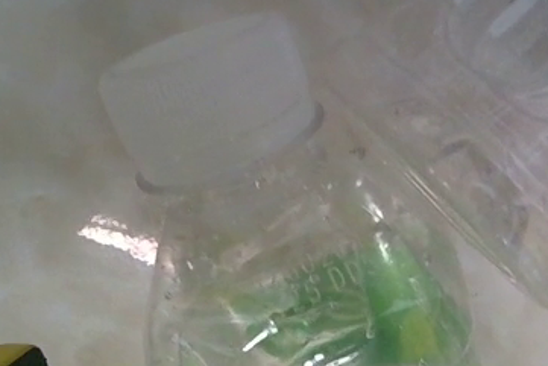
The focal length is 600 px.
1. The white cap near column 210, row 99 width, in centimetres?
Roughly 4.2 cm.
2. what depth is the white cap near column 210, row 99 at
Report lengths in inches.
Roughly 5.1 in.
